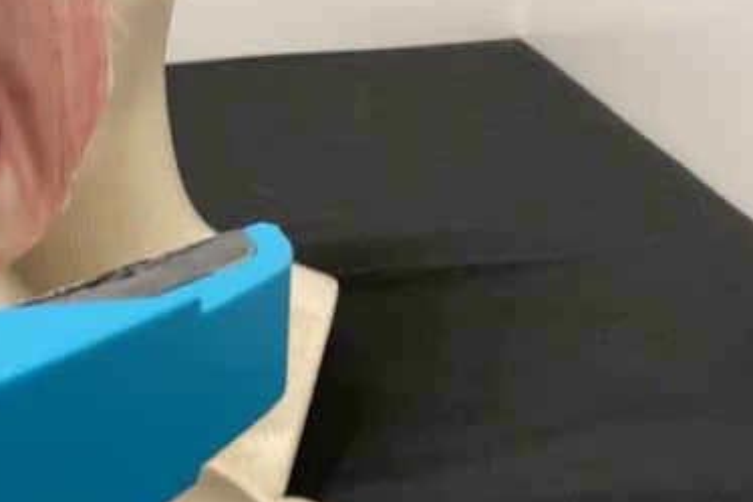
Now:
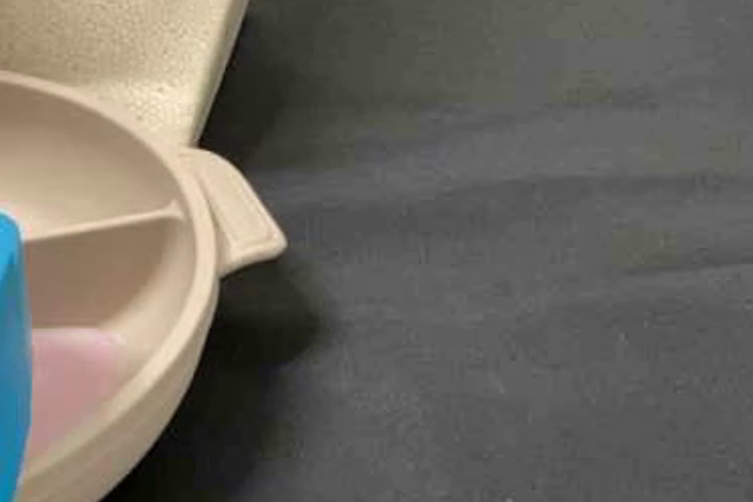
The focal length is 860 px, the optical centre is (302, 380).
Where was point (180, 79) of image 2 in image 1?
[281, 431]
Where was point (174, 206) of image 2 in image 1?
out of view
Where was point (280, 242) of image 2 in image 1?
out of view
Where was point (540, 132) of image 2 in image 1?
[575, 446]
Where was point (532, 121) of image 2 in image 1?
[568, 436]
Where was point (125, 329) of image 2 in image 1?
out of view
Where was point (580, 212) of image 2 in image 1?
out of view
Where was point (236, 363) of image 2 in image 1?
out of view
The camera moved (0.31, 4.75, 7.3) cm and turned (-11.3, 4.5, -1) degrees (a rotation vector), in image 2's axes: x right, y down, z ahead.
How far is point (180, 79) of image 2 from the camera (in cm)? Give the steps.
Match in image 1: (281, 431)
Lens distortion: small
Corrected for the turn = (281, 431) rotated by (11.3, -4.5, 1) degrees = (213, 259)
Parallax in y = 259 − 79 = 180 px
Pixels from centre = 259 − 380 = -121 px
Depth = (focal length × move down − pixels from centre × move ahead) / parallax = (860 × 4.75 − (-121) × 7.3) / 180 = (4085 − (-883.3)) / 180 = 4968.3 / 180 = 27.6 cm
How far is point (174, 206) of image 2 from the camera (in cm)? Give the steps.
Match in image 1: out of view, so can't triangulate
Depth ≈ 22.4 cm
